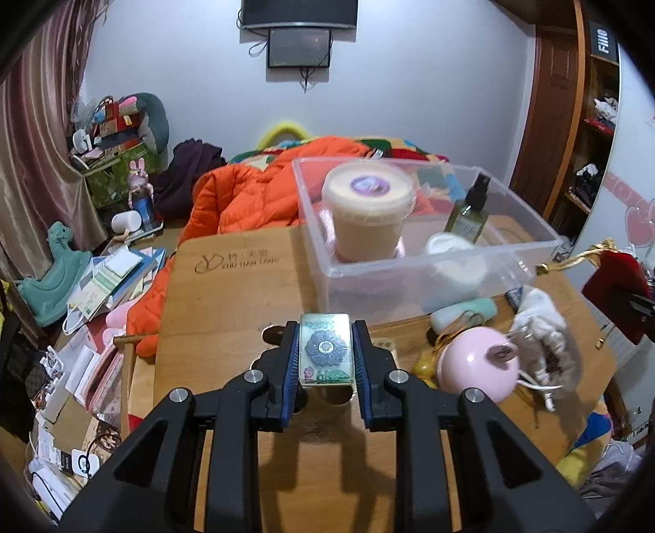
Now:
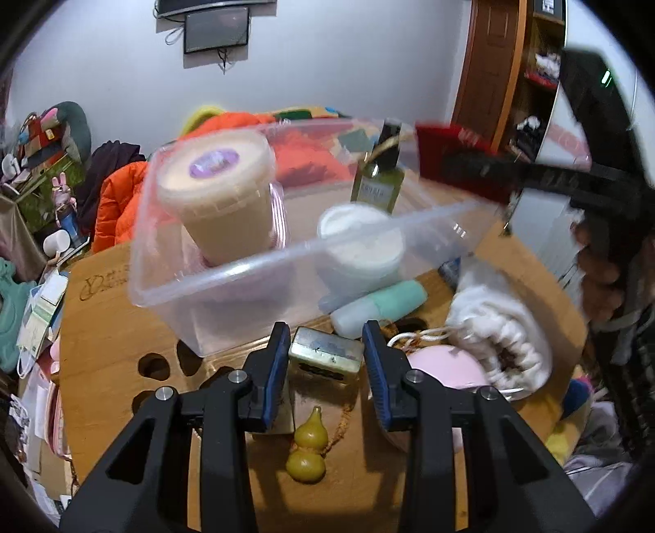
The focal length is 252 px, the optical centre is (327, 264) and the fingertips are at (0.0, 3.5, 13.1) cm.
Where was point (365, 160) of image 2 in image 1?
[461, 200]
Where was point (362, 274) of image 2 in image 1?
[455, 287]
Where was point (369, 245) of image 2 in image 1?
[463, 265]
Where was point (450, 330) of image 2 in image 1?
[514, 334]
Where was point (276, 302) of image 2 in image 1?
[388, 300]
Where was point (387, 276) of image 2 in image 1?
[471, 291]
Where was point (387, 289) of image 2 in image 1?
[470, 301]
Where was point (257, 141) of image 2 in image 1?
[399, 175]
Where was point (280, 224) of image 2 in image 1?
[400, 241]
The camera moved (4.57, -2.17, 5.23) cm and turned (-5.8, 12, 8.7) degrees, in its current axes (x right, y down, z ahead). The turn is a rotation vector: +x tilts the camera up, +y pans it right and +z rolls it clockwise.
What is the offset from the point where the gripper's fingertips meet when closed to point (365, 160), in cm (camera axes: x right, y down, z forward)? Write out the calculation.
Same point in image 1: (461, 200)
Lens distortion: too large to triangulate
Depth by eye ~ 19.4 cm
Right of the camera ~ 3.1 cm
Down from the camera ~ -8.6 cm
From the fingertips = (right, down, depth) - fingertips = (3.1, -8.6, 19.4) - (0.0, 3.5, 13.1) = (3.1, -12.1, 6.3) cm
Between the fingers? no
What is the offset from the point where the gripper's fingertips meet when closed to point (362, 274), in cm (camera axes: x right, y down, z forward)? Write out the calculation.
Same point in image 1: (455, 287)
Lens distortion: too large to triangulate
Depth by eye ~ 14.7 cm
Right of the camera = (x - centre x) * depth / focal length = (362 - 327) * 14.7 / 252 = 2.0 cm
Down from the camera = (y - centre y) * depth / focal length = (274 - 264) * 14.7 / 252 = 0.6 cm
From the fingertips = (right, down, depth) - fingertips = (2.0, 0.6, 14.7) - (0.0, 3.5, 13.1) = (2.0, -2.9, 1.6) cm
Between the fingers? no
